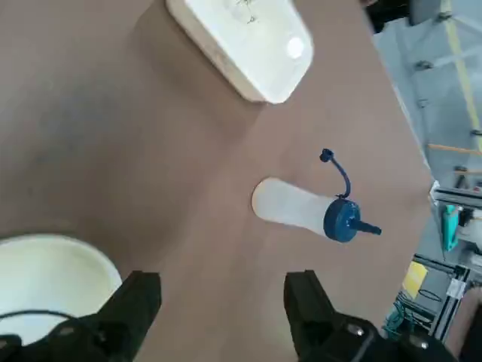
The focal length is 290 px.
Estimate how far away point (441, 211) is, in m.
2.771
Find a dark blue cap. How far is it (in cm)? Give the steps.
Location: (342, 222)
Edges: (345, 199), (353, 237)
Span in the image = √((353 - 345)² + (237 - 199)²) = 39 px
Real span ≈ 5.1 cm
Distance = focal length · real span / span in the image = 290 · 5.1 / 39 = 37.9 cm
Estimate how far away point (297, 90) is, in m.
0.490
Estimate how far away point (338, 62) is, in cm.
53.7
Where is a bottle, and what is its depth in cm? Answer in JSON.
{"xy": [279, 201], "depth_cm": 44.4}
